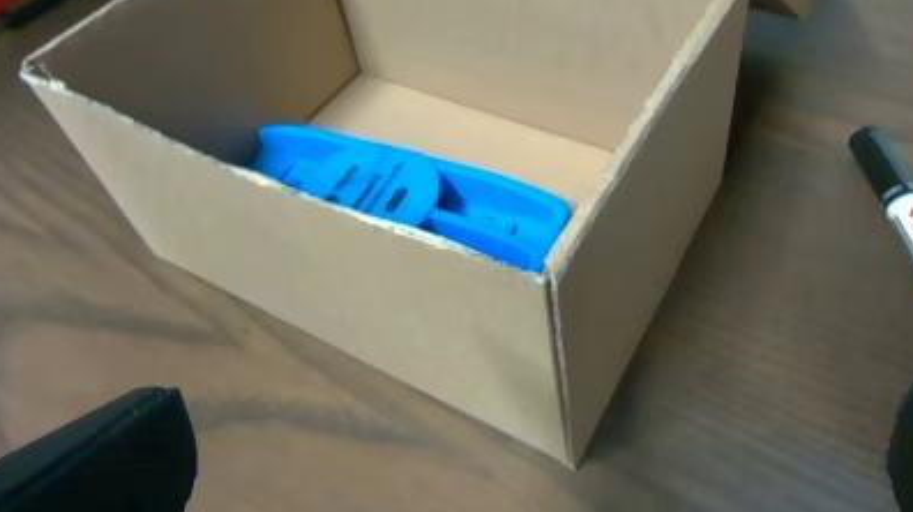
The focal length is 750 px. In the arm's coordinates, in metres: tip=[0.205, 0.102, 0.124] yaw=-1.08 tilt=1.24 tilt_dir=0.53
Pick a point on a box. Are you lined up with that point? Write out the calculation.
Box: at (489, 24)
Spot straight below the gripper: below the image
Offset right in the image ≈ -0.026 m
Offset up in the image ≈ 0.214 m
Image right, in the arm's axes = (cos(yaw), sin(yaw)) = (cos(-1.08), sin(-1.08)) = (0.471, -0.882)
Image up, in the arm's axes = (-sin(yaw), cos(yaw)) = (0.882, 0.471)
Move = offset right × image right + offset up × image up = -0.026 × (0.471, -0.882) + 0.214 × (0.882, 0.471) = (0.177, 0.124) m
New position = tip + move = (0.205, 0.102) + (0.177, 0.124) = (0.382, 0.226) m
Distance to move = √(0.177² + 0.124²) = 0.216 m
Lined up (within 0.02 m)? 0.216 ≥ 0.02, so no
